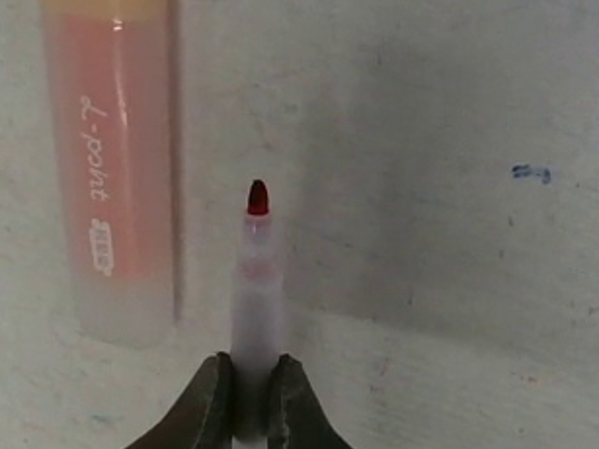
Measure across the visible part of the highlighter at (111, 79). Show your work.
Real span ≈ 2.3 cm
Endpoints: (50, 83), (169, 76)
Span in the image = sqrt((169 - 50)^2 + (83 - 76)^2) = 119 px
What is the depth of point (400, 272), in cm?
15.4
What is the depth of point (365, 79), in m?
0.136
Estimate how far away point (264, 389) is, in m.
0.147
